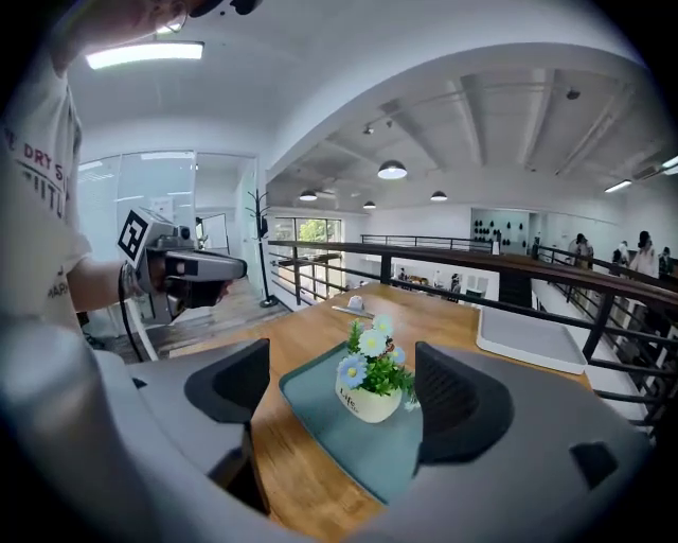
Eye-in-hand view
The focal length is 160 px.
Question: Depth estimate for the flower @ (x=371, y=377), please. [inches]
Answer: From the viewpoint of this photo, the flower @ (x=371, y=377) is 7.9 in away.

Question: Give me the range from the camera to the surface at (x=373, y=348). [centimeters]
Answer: The distance between the lens and the surface at (x=373, y=348) is 20.3 cm.

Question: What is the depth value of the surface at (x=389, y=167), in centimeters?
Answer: Seen from the camera, the surface at (x=389, y=167) lies at a depth of 236.5 cm.

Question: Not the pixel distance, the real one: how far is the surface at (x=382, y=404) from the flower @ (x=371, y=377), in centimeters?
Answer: The real-world distance between the surface at (x=382, y=404) and the flower @ (x=371, y=377) is approximately 6.3 cm.

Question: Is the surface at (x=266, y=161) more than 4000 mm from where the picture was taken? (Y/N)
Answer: N

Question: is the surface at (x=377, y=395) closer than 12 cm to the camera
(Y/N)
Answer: N

